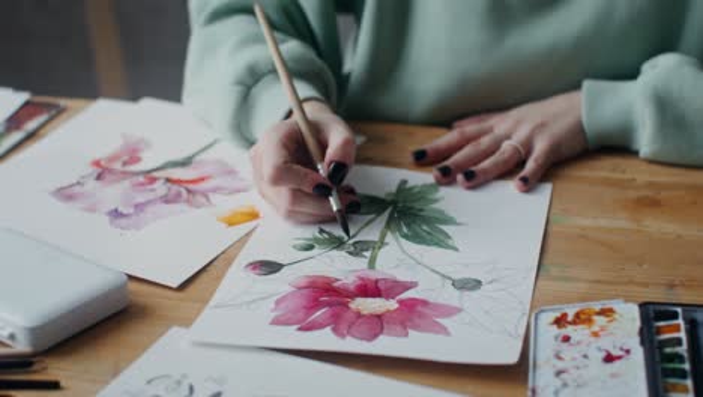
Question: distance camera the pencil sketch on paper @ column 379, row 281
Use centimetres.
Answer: 94.7

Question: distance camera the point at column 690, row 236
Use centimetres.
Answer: 100.1

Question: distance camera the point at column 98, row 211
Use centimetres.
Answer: 104.7

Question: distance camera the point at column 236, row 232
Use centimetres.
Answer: 101.7

